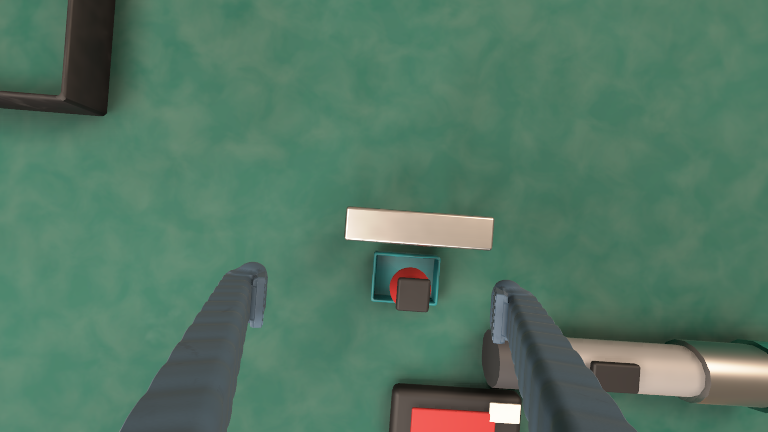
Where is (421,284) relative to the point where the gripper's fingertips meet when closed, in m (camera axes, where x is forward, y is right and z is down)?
(0.004, 0.037, -0.011)

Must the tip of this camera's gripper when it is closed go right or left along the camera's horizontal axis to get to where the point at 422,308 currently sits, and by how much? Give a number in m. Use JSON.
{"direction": "right", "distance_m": 0.038}

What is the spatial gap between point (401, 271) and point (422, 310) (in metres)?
0.04

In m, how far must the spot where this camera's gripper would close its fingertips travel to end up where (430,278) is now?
0.12

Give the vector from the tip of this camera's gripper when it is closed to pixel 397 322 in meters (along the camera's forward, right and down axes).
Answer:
(0.105, 0.020, 0.055)

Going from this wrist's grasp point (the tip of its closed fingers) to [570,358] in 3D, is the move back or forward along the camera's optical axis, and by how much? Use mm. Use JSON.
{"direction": "back", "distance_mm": 151}

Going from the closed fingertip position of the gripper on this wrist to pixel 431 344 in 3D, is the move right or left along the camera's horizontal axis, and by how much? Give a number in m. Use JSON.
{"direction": "right", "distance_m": 0.061}

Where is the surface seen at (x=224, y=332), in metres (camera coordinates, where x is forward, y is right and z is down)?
(0.143, -0.068, 0.050)

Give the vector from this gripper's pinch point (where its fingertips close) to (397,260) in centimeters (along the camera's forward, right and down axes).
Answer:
(10.2, 2.0, -1.9)

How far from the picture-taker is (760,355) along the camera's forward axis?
0.36 metres

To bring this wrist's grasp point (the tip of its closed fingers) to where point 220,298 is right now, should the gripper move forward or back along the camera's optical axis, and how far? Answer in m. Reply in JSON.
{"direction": "back", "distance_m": 0.099}

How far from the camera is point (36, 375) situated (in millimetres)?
390

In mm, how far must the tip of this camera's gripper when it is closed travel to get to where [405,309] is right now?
26

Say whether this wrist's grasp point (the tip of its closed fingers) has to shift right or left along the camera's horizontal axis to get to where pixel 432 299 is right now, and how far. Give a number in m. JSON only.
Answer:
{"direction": "right", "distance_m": 0.061}

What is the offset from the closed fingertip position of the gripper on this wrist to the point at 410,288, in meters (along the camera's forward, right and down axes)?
(0.004, 0.028, -0.007)

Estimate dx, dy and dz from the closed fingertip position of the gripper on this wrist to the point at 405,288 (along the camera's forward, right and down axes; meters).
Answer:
(0.004, 0.023, -0.007)

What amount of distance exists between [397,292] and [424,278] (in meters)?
0.04

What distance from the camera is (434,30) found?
401 millimetres

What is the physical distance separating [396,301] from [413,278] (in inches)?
1.00

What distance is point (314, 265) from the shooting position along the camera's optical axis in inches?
15.64
